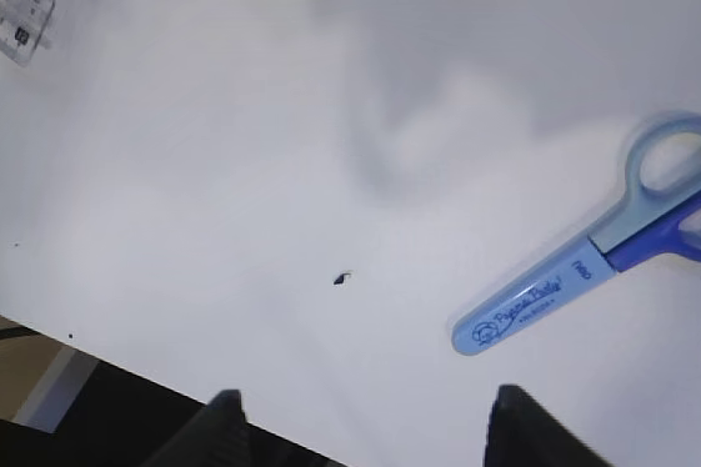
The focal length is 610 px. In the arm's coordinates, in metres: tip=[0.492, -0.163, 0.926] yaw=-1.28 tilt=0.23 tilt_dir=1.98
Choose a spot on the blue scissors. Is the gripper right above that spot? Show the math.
Blue scissors: at (604, 256)
Spot straight below the gripper: (435, 197)
Error right in the image ≈ 0.063 m
Error up in the image ≈ -0.016 m
Image right, in the arm's axes = (cos(yaw), sin(yaw)) = (cos(-1.28), sin(-1.28)) = (0.287, -0.958)
Image up, in the arm's axes = (-sin(yaw), cos(yaw)) = (0.958, 0.287)
Move = error right × image right + error up × image up = 0.063 × (0.287, -0.958) + (-0.016) × (0.958, 0.287) = (0.003, -0.065) m
Target = tip + move = (0.492, -0.163) + (0.003, -0.065) = (0.495, -0.228) m
Distance to move = √(0.003² + (-0.065)²) = 0.065 m
Lined up (within 0.02 m)? 0.065 ≥ 0.02, so no
